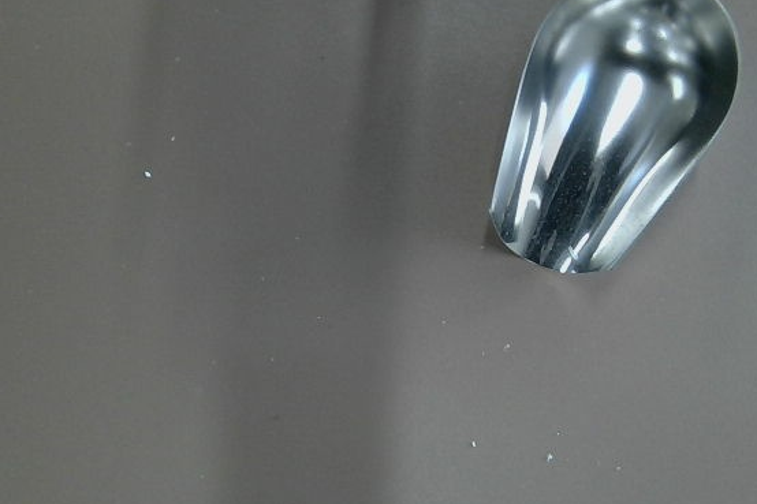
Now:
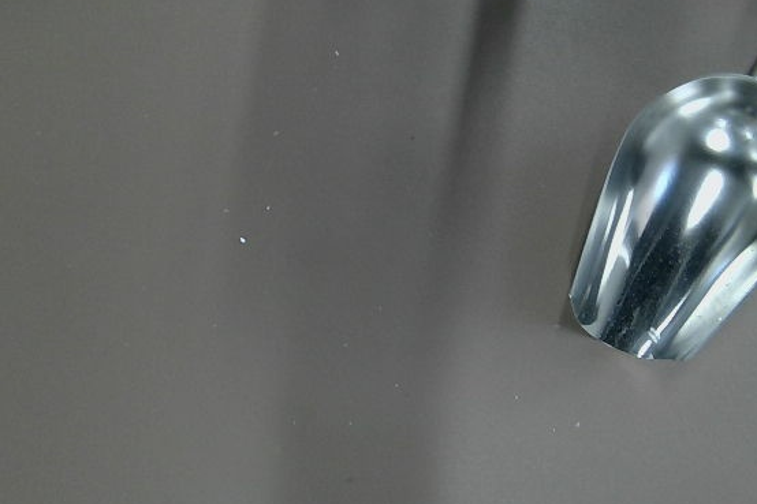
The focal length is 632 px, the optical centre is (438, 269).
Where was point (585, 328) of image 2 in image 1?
[509, 247]
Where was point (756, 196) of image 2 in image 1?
[675, 97]
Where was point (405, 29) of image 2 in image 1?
out of view
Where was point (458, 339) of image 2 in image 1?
[381, 266]
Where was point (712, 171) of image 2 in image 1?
[629, 75]
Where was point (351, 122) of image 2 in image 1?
[257, 43]
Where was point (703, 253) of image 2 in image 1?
[623, 161]
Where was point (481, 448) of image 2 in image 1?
[410, 377]
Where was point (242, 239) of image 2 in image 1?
[147, 173]
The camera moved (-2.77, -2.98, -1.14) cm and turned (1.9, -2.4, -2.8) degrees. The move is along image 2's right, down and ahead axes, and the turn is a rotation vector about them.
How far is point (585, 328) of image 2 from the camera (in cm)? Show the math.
Match in image 1: (509, 247)
Lens distortion: small
Corrected for the turn = (509, 247) rotated by (-1.9, 2.4, 2.8) degrees = (536, 272)
Disparity in y = 272 - 328 = -56 px
Pixels from centre = 272 - 269 = 3 px
Depth = (focal length · move down - pixels from centre · move ahead) / disparity = (632 · (-2.98) - 3 · (-1.14)) / (-56) = (-1883.36 - (-3.42)) / (-56) = -1879.94 / (-56) = 33.6 cm
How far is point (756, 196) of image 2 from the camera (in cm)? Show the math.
Match in image 1: (675, 97)
Lens distortion: small
Corrected for the turn = (675, 97) rotated by (-1.9, 2.4, 2.8) degrees = (711, 129)
Disparity in y = 129 - 196 = -67 px
Pixels from centre = 129 - 269 = -140 px
Depth = (focal length · move down - pixels from centre · move ahead) / disparity = (632 · (-2.98) - (-140) · (-1.14)) / (-67) = (-1883.36 - 159.6) / (-67) = -2042.96 / (-67) = 30.5 cm
